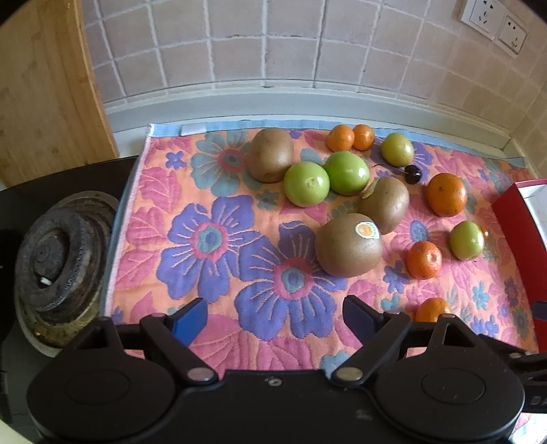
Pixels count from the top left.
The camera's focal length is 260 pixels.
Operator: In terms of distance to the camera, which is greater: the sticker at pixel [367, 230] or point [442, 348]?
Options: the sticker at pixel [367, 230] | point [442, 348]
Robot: the sticker at pixel [367, 230]
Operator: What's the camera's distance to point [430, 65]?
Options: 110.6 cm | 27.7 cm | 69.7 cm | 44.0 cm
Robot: 27.7 cm
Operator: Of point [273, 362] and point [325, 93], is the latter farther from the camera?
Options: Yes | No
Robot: Yes
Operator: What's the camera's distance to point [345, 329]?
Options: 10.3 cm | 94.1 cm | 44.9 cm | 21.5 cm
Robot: 21.5 cm
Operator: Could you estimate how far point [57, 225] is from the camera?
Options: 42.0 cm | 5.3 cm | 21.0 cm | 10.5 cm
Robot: 21.0 cm
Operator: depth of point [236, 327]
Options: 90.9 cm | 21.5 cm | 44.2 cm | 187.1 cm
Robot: 21.5 cm
